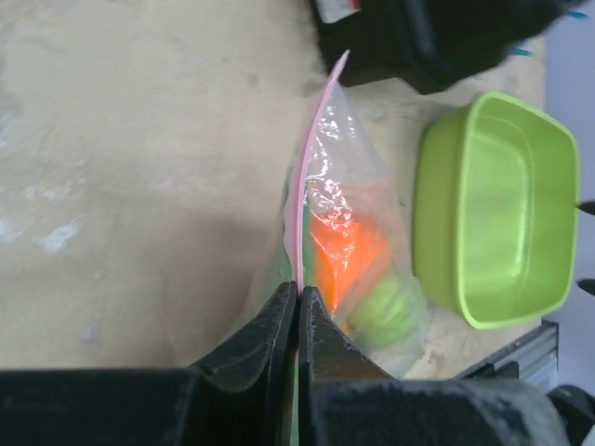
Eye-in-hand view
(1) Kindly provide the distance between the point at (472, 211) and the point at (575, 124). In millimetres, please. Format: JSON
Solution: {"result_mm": 370}
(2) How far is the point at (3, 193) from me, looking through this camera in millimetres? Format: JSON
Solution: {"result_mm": 247}
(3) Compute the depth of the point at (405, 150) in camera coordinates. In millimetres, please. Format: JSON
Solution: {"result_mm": 474}
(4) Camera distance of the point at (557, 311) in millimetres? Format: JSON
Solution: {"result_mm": 785}
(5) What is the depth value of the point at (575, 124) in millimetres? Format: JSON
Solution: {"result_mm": 737}
